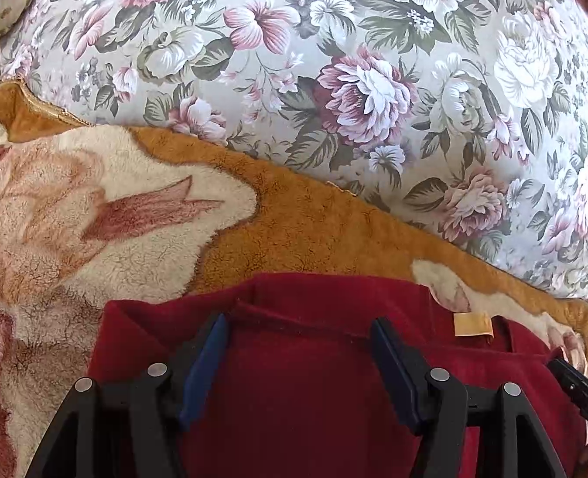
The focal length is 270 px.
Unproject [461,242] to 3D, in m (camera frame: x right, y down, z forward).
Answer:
(0.179, 0.001, 0.248)

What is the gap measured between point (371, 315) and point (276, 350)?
0.05 metres

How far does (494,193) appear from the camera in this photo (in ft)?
0.71

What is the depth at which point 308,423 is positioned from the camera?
8.9 centimetres

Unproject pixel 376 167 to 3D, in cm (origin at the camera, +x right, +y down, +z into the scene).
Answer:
(7.1, -6.3, 22.0)

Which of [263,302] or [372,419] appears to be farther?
[263,302]

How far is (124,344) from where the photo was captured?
0.285 feet

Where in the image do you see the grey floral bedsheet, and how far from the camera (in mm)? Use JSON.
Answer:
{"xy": [367, 93], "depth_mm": 190}

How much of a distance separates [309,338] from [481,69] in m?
0.28

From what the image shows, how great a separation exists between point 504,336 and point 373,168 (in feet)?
0.61

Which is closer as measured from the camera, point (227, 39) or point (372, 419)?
point (372, 419)

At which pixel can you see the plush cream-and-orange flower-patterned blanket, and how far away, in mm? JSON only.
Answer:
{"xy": [97, 215], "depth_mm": 133}

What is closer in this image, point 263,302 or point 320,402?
point 320,402

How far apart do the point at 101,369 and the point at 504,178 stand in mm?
337

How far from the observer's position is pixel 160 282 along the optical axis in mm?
122

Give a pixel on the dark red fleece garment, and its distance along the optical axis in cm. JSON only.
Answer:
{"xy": [301, 407], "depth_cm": 9.3}

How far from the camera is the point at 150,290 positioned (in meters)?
0.12

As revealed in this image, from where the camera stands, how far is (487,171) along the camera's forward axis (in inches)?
8.16

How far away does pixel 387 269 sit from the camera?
0.614 ft

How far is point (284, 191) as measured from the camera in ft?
0.67
